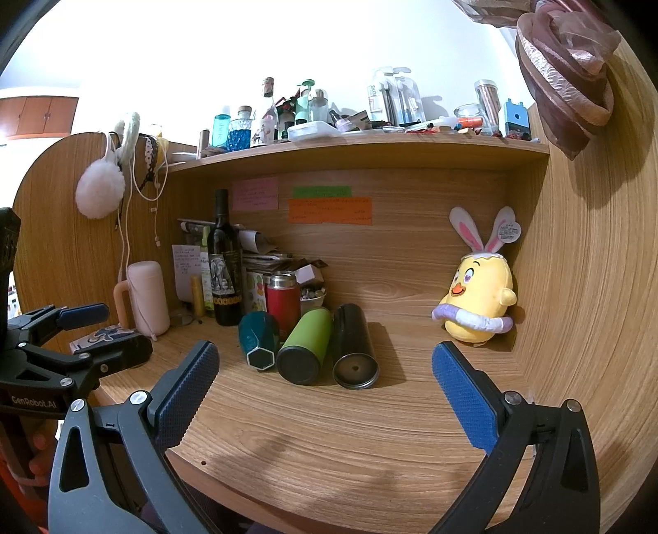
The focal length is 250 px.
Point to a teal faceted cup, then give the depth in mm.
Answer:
(258, 339), 371 mm

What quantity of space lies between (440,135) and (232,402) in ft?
1.533

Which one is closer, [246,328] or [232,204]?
[246,328]

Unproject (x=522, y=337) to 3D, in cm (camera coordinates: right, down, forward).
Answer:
(35.2, 11.5, 33.7)

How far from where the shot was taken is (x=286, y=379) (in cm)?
34.7

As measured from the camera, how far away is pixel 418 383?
339 millimetres

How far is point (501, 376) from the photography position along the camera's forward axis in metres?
0.319

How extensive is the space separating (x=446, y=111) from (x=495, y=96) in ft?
0.462

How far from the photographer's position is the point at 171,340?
0.443 meters

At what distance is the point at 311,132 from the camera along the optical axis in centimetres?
33.0

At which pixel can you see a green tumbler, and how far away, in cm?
(306,345), 34.3 cm

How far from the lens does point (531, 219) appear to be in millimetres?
326

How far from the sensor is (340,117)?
45.3 cm

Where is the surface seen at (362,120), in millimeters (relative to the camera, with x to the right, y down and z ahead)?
(55, -219, 315)

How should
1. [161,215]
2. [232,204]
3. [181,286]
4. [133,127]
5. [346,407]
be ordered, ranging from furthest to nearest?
[232,204], [181,286], [161,215], [133,127], [346,407]

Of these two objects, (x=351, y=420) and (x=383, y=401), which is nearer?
(x=351, y=420)

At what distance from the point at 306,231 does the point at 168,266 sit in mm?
369

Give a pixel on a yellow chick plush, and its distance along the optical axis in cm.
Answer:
(479,306), 37.8 cm

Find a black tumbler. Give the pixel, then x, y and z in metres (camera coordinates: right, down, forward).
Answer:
[354, 345], at (0.042, 0.102, 0.345)

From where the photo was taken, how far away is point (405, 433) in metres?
0.243

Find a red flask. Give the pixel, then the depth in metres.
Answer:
(283, 298), 0.450 metres

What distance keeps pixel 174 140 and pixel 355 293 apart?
835mm
